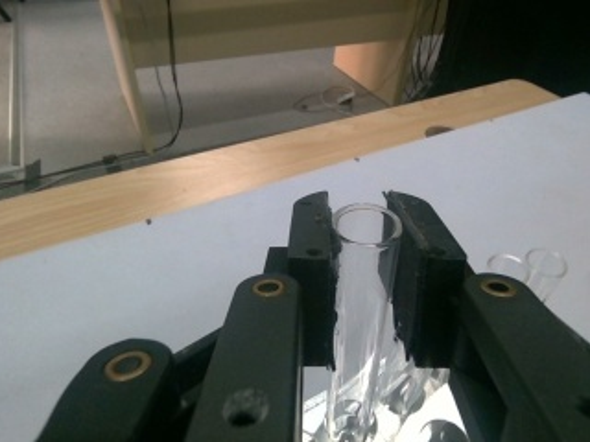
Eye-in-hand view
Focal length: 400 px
Question: Between the spot at column 373, row 96 and the spot at column 11, row 155, what's the distance? Measure in meters. Leave out the unit.
Answer: 1.60

Question: How far apart are the spot at column 52, row 201 and the spot at column 85, row 232 in real space, point to point? Measure in meters. Leave out the unit.
Answer: 0.06

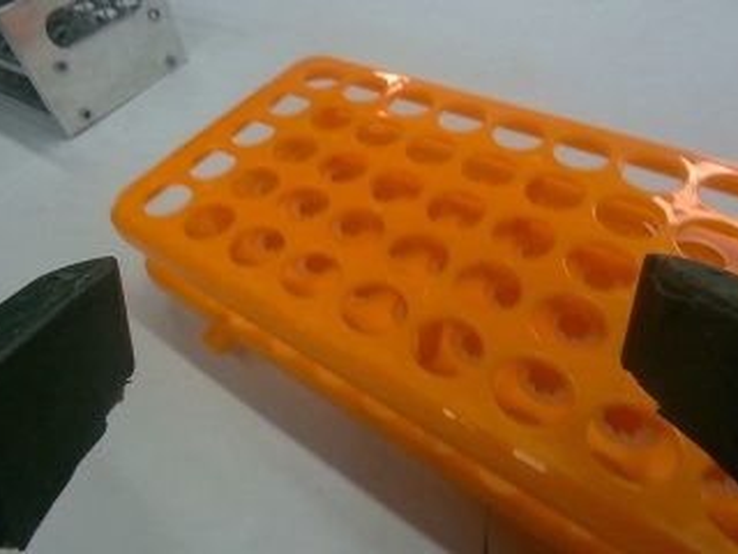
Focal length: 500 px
Question: Between the spot at column 238, row 405 and the spot at column 563, row 342, what's the distance? Measure in meters. Leave out the unit.
Answer: 0.11

Question: How far apart are the spot at column 298, row 75 and the spot at column 337, row 372 in real space, point to point? Measure in meters. Leave out the unit.
Answer: 0.15

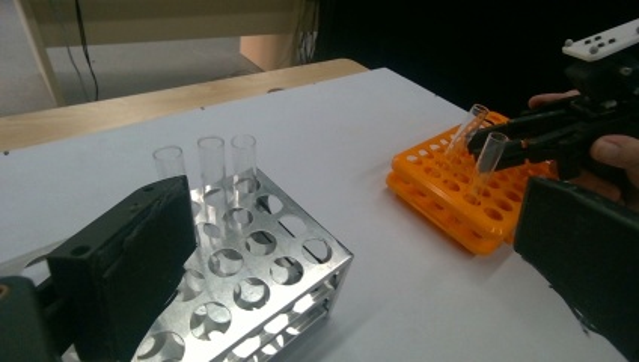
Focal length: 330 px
Question: Between the spot at column 621, row 169 and the spot at column 623, row 153, what's the distance? Measure in meters. Leave out the unit.
Answer: 0.04

Question: How far apart are the spot at column 508, row 199 and the spot at column 104, row 68 in real space, point to point? Measure in meters. Leave out the unit.
Answer: 2.15

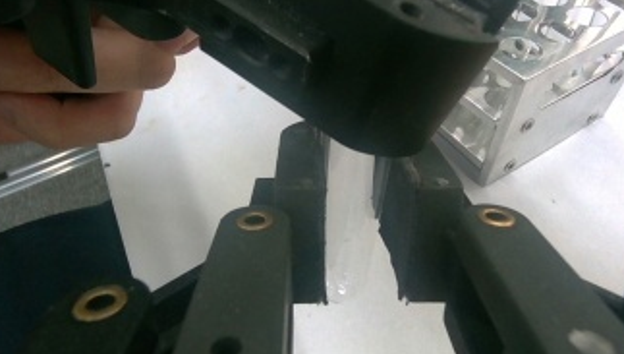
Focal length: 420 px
Question: Between the spot at column 242, row 196 and the spot at column 340, row 304, what's the distance? Measure in meters. Leave out the unit.
Answer: 0.09

Question: How far apart are the spot at column 114, row 57 and the spot at column 319, row 296 in real space, point to point? Measure in meters. Leave out the unit.
Answer: 0.09

